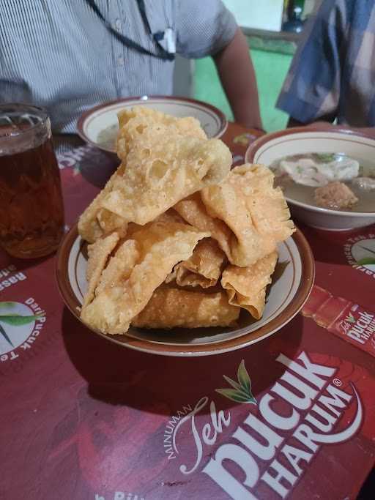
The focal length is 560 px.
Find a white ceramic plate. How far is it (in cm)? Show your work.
Position in the image: (202, 337)
Edges: (66, 302), (303, 302)
Apparent size = 303 − 66 = 237 px
Actual size ≈ 17.4 cm
Depth = focal length × actual size ÷ apparent size = 560 × 17.4 ÷ 237 = 41.1 cm
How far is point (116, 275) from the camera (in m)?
0.396
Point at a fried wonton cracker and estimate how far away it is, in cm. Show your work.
Position in the image: (154, 181)
Edges: (78, 227), (222, 142)
Apparent size = √((222 − 78)² + (227 − 142)²) = 167 px
Actual size ≈ 11.8 cm
Depth = focal length × actual size ÷ apparent size = 560 × 11.8 ÷ 167 = 39.6 cm
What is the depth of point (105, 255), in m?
0.406
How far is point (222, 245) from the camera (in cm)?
40.5
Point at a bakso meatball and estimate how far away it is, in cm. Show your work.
Position in the image: (335, 196)
Edges: (314, 195), (357, 198)
Apparent size = √((357 − 314)² + (198 − 195)²) = 43 px
Actual size ≈ 4.3 cm
Depth = focal length × actual size ÷ apparent size = 560 × 4.3 ÷ 43 = 56.0 cm
